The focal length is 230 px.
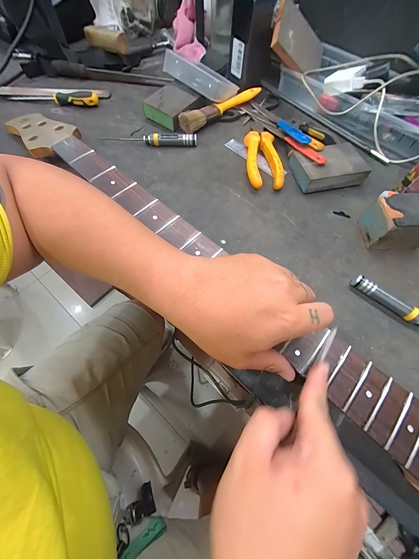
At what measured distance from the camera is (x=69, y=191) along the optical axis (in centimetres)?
23.6

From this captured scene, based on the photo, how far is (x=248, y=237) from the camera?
32.0cm

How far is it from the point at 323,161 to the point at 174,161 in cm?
23.3

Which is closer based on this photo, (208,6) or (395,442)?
(395,442)

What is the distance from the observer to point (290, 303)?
0.607 ft

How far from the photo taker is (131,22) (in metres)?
0.543

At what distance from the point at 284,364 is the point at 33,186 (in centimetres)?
31.0

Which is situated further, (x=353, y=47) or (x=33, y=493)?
(x=353, y=47)

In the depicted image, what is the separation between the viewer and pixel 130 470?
46.1 centimetres

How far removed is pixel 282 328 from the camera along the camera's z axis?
180 millimetres

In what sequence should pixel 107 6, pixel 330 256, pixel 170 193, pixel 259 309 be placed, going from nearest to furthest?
pixel 259 309 → pixel 330 256 → pixel 170 193 → pixel 107 6

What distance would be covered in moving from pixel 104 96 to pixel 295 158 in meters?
0.399

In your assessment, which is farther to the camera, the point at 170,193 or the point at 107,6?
the point at 107,6

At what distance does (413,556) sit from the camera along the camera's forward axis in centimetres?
43.6

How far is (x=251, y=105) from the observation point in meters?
0.431

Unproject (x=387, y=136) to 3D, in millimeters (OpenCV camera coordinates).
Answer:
(310, -248, 393)

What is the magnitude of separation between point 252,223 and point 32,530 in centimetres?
37.9

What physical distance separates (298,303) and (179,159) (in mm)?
318

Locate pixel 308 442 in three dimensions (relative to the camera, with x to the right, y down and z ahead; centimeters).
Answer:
(6.5, 10.8, 14.9)

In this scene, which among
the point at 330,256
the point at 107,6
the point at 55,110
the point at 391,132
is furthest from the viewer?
the point at 107,6

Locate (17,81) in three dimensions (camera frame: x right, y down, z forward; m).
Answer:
(-0.388, -0.400, 0.457)

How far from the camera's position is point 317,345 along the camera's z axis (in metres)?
0.226

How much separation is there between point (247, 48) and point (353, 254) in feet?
1.315
